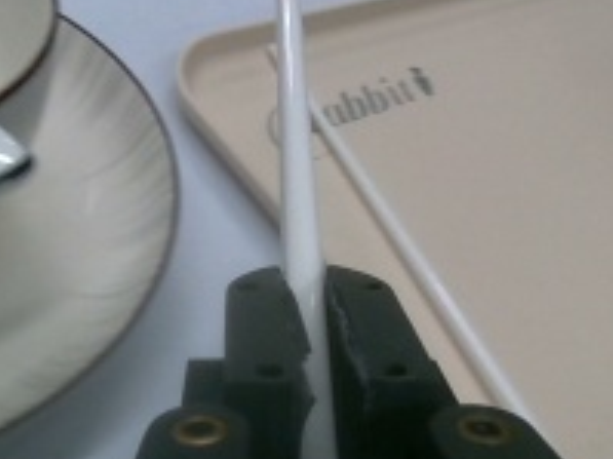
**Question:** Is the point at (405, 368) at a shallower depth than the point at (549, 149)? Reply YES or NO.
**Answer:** YES

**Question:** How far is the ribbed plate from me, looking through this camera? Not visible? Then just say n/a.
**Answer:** roughly 18.1 centimeters

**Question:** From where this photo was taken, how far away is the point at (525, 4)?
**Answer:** roughly 40.6 centimeters

